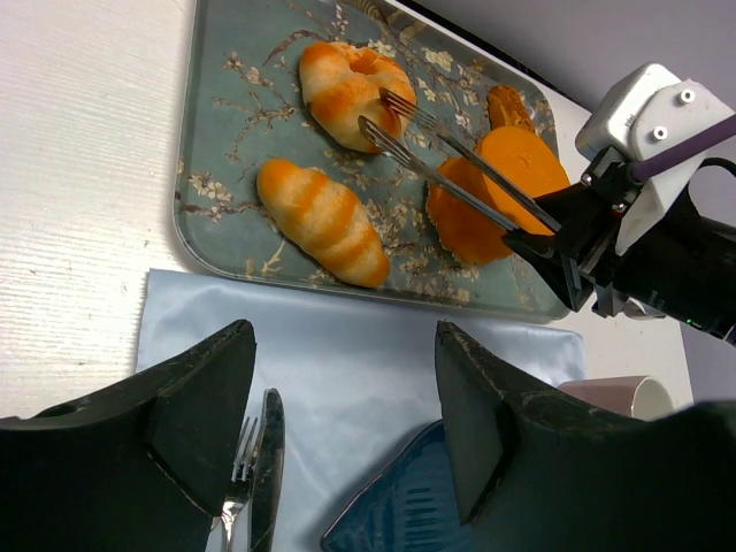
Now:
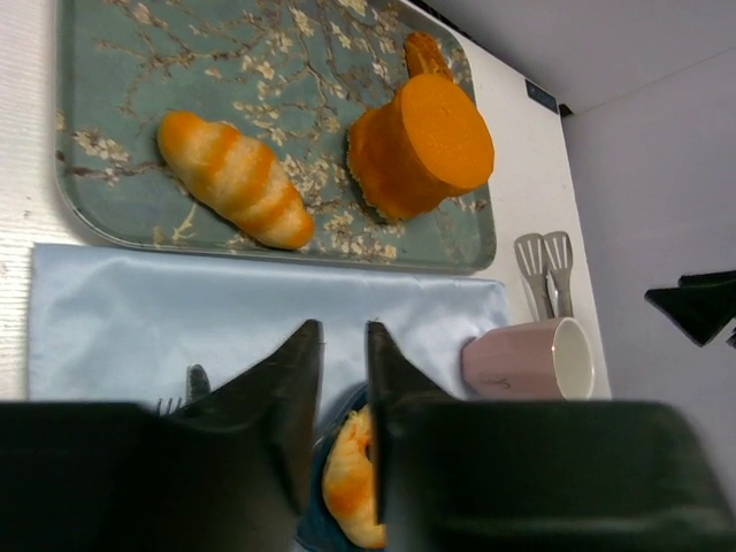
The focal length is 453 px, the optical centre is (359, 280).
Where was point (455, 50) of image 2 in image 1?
[539, 101]
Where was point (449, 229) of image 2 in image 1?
[524, 276]
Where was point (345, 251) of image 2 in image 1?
[418, 292]
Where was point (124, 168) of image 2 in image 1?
[227, 207]
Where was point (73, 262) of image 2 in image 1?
[178, 287]
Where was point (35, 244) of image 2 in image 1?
[150, 269]
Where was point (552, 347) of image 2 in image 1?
[631, 406]
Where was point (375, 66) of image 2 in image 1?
[458, 117]
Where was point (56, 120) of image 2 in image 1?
[178, 165]
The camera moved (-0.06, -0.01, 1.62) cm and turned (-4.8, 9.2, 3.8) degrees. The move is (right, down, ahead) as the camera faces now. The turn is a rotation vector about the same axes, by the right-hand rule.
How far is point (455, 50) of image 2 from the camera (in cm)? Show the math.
Same point in image 1: (539, 101)
Lens distortion: small
Corrected for the turn = (539, 101) rotated by (4.8, -9.2, -3.8) degrees = (451, 56)
Parallax in y = 56 - 50 = 6 px, too small to triangulate
Depth ≈ 57.4 cm
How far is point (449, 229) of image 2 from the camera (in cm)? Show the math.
Same point in image 1: (524, 276)
Lens distortion: small
Corrected for the turn = (524, 276) rotated by (4.8, -9.2, -3.8) degrees = (444, 231)
Parallax in x = 444 - 449 = -5 px, too small to triangulate
Depth ≈ 51.0 cm
